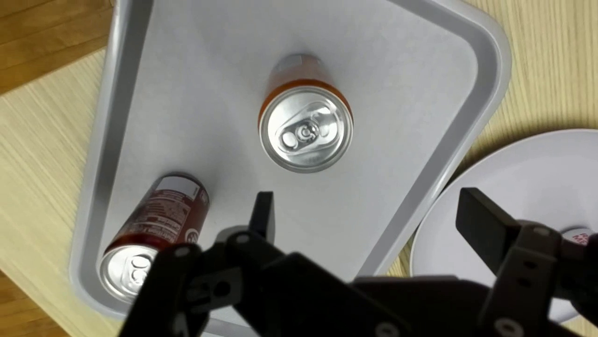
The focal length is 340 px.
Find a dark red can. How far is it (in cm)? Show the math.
Position in the image: (163, 210)
Endpoints: (113, 296), (198, 181)
Size in the image = √((198 - 113)² + (296 - 181)²) = 143 px
Real size ≈ 11.2 cm
Depth = focal length · real size / size in the image = 340 · 11.2 / 143 = 26.6 cm
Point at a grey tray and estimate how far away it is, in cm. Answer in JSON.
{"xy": [387, 117], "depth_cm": 30.3}
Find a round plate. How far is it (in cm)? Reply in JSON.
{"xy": [527, 183], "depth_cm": 33.8}
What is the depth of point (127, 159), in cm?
31.1
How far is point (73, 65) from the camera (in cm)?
27.4
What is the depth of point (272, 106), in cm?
19.0
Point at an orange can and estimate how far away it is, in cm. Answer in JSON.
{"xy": [306, 131], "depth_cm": 19.7}
